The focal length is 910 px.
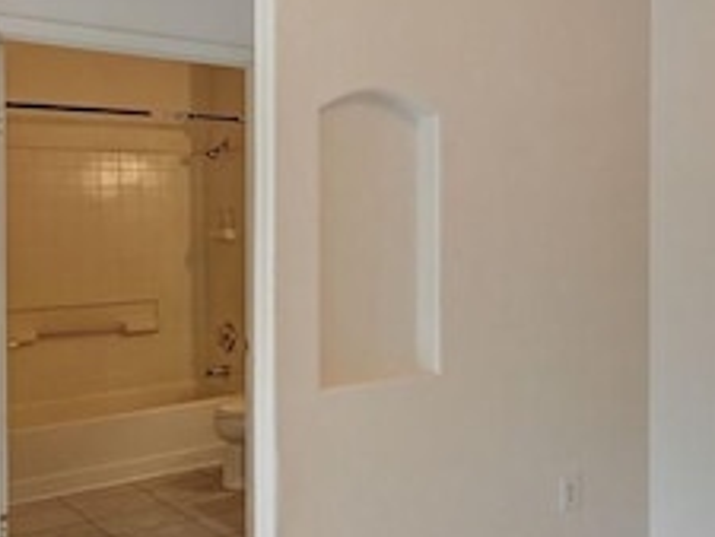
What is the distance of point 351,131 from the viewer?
2.79 m

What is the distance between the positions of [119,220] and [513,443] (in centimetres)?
379

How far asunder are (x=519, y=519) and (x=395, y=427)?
611 millimetres

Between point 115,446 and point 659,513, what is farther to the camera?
point 115,446

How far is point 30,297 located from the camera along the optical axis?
238 inches

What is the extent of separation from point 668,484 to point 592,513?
33 centimetres

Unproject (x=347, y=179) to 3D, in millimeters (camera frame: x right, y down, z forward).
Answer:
(-6, -265, 2788)

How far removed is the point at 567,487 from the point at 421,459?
0.63m

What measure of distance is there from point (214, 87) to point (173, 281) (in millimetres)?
1266

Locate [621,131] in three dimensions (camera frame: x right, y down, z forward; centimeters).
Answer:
(96, -50, 320)

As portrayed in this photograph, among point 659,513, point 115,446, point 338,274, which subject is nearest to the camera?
point 338,274

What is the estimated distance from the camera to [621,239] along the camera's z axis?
3222 millimetres

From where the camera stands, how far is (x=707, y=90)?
303cm

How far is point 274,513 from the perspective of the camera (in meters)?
2.63

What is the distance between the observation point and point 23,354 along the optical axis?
6006 millimetres

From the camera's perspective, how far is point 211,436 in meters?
5.65

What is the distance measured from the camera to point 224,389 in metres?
6.19

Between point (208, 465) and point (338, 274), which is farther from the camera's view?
point (208, 465)

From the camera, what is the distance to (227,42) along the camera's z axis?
386cm

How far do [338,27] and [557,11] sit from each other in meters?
0.84

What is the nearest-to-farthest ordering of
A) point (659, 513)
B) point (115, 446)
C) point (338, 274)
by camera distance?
1. point (338, 274)
2. point (659, 513)
3. point (115, 446)

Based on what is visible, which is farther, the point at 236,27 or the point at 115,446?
the point at 115,446

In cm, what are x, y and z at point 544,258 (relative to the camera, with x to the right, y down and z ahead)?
(64, -3, 307)
